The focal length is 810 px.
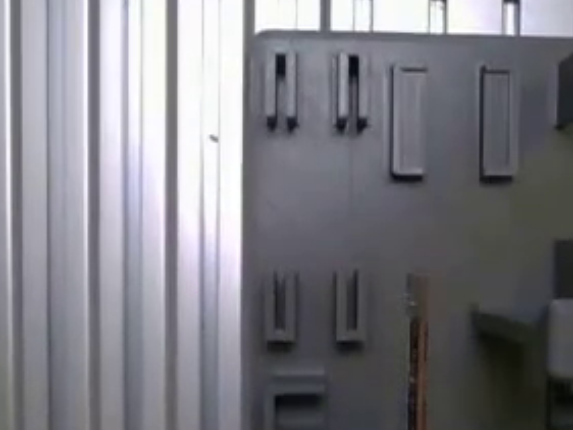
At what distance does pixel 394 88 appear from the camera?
41.8cm

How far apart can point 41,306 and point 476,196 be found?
234 millimetres

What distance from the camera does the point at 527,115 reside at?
423 mm

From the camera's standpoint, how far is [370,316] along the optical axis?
16.41 inches

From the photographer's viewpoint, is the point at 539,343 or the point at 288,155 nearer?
the point at 539,343

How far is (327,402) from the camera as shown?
0.415 m

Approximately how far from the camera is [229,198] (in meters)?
0.432

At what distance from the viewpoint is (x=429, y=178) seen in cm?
42.1

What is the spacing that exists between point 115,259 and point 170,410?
85mm

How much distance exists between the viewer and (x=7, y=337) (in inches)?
16.84

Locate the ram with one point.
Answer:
(414, 384)

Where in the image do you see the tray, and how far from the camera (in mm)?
(451, 200), 420 mm

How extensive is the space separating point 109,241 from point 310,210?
107 millimetres

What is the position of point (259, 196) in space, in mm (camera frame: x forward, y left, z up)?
(424, 13, 8)

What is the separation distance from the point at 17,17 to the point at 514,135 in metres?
0.264

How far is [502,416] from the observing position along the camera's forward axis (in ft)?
1.356

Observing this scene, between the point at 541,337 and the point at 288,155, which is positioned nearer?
the point at 541,337

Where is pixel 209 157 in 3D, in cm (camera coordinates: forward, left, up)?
(43.6, 4.0, 2.9)
